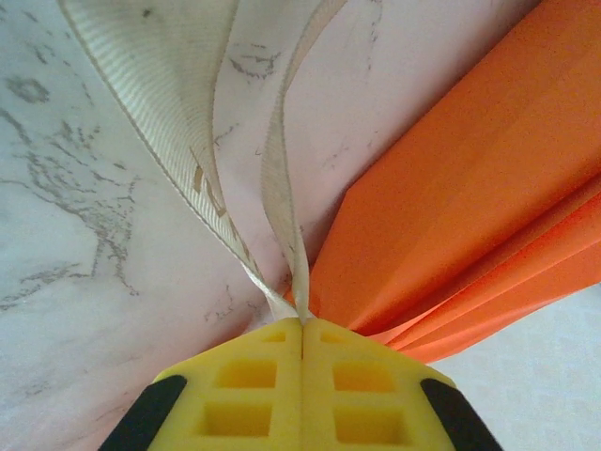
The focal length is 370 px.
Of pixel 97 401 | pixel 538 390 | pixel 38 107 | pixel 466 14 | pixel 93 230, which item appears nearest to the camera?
pixel 38 107

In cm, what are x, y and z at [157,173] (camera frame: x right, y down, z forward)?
(-3.4, -1.2, 8.8)

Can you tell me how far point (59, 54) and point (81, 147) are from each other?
18 mm

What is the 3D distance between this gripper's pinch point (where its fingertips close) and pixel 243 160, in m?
0.051

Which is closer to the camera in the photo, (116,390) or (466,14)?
(466,14)

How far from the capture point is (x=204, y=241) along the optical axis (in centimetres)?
11.9

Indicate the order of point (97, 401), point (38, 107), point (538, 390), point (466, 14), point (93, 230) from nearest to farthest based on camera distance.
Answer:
point (38, 107), point (93, 230), point (466, 14), point (97, 401), point (538, 390)

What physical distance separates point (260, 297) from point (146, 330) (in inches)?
2.43

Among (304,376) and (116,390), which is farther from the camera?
(116,390)

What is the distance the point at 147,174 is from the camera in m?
0.086

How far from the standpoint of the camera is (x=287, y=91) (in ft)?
0.316

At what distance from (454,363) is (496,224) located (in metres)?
0.638

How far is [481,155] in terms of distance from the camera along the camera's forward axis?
0.124 meters

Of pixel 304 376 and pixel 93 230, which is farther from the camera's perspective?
pixel 93 230

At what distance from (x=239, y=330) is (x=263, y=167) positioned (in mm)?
116

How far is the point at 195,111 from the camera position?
8.0cm

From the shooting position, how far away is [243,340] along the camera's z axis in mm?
78

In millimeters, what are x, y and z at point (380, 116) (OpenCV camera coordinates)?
(30, -40, 136)

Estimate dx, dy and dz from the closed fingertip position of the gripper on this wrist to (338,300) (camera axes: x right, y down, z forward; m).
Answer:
(0.014, -0.001, 0.045)

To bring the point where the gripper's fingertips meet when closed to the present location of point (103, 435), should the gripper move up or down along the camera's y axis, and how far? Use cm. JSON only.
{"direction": "down", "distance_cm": 7.3}

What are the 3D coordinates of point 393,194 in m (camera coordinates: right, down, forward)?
(0.036, -0.011, 0.141)

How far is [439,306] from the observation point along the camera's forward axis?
5.41 inches

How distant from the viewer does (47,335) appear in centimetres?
10.2

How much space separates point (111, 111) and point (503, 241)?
0.125 m

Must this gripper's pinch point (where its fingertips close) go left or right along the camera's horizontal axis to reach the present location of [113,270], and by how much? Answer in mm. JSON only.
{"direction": "left", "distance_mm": 52}

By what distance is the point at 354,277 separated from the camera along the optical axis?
0.139 m

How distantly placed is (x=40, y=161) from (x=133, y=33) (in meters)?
0.029
